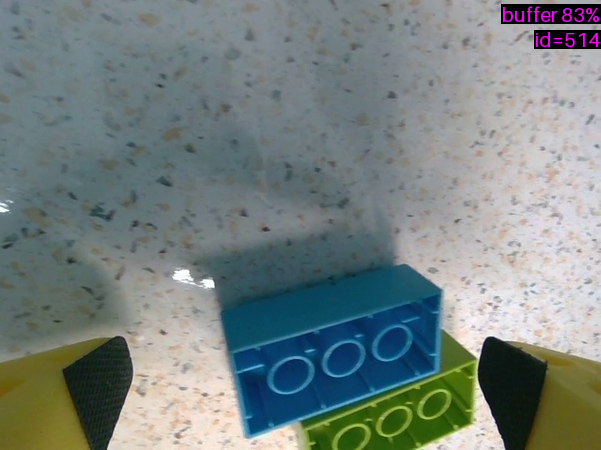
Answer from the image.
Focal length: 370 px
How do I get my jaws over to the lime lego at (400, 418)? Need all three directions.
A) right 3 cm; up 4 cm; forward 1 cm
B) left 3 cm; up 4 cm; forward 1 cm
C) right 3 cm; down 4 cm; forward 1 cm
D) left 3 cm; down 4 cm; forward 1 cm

C) right 3 cm; down 4 cm; forward 1 cm

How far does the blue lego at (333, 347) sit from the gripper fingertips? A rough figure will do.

1 cm

